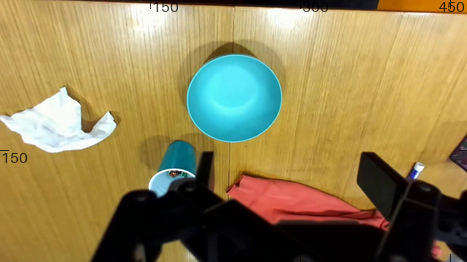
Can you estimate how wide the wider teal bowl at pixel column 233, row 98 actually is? About 18.1 centimetres.
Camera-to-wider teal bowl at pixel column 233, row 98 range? About 55.7 centimetres.
